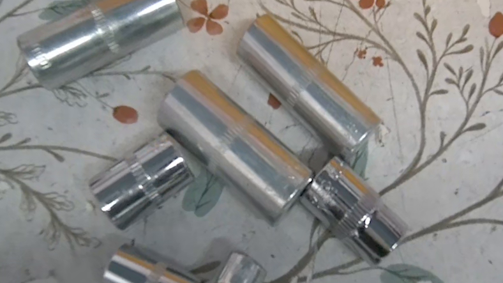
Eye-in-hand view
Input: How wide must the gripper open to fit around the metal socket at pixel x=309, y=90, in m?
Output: 0.017 m
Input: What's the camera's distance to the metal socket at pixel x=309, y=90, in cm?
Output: 13.2 cm
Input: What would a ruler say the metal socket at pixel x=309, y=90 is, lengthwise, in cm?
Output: 4.9 cm
